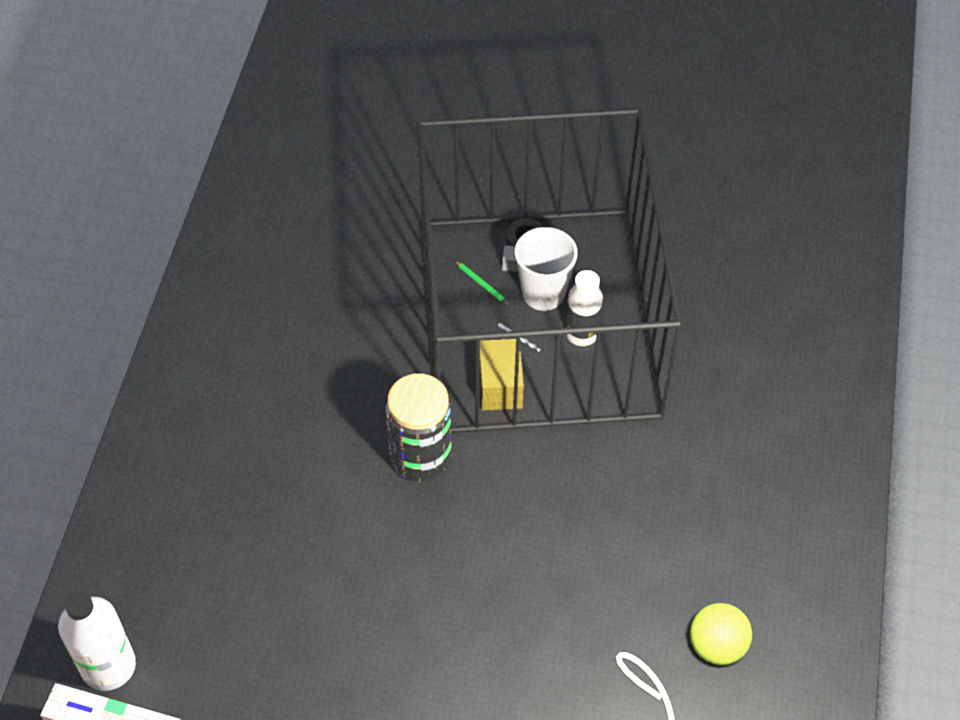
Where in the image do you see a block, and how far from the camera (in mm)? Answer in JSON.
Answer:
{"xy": [499, 374], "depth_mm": 2037}

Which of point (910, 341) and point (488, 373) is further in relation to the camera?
point (910, 341)

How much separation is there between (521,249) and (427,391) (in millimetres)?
300

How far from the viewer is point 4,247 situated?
3.048m

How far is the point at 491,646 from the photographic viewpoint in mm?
1886

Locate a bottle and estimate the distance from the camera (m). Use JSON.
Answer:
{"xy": [584, 307], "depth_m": 2.057}

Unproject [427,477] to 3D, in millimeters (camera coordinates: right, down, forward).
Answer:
(-67, 149, 1998)

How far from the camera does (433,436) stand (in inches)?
75.63

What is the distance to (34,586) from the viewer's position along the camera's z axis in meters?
2.650

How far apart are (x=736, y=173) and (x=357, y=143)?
55.8cm

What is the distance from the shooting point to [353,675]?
186.4 cm

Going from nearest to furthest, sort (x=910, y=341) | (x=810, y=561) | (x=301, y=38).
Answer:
(x=810, y=561), (x=301, y=38), (x=910, y=341)

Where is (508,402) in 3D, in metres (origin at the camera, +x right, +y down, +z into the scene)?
(0.037, 0.056, 2.058)

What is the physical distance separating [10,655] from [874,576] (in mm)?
1426

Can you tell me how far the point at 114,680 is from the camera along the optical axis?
1.837 meters

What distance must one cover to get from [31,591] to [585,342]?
1.116 meters

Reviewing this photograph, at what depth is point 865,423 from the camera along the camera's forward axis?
206.2 centimetres

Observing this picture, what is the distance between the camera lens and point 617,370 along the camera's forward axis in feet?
6.910

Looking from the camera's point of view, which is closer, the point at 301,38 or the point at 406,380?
the point at 406,380
